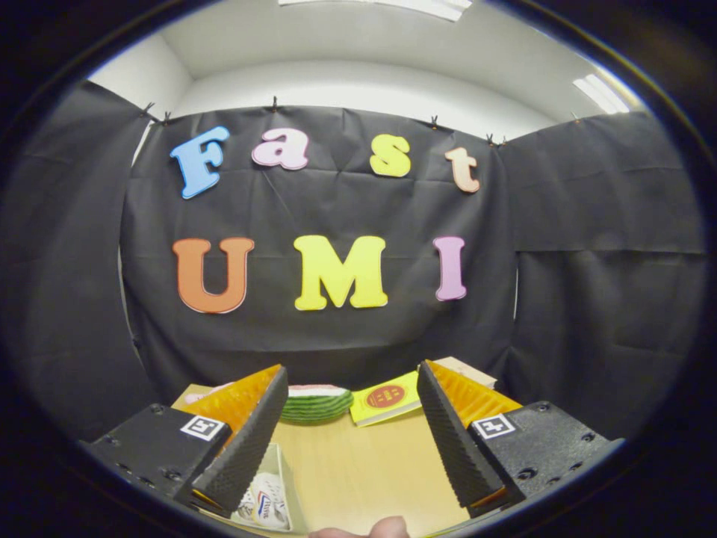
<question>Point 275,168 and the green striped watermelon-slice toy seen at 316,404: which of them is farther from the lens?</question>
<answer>point 275,168</answer>
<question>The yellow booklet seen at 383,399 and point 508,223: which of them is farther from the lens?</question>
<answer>point 508,223</answer>
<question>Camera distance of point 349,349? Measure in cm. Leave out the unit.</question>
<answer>84.0</answer>
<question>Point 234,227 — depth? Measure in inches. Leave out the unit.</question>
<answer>29.3</answer>
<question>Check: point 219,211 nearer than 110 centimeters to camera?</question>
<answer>Yes.</answer>
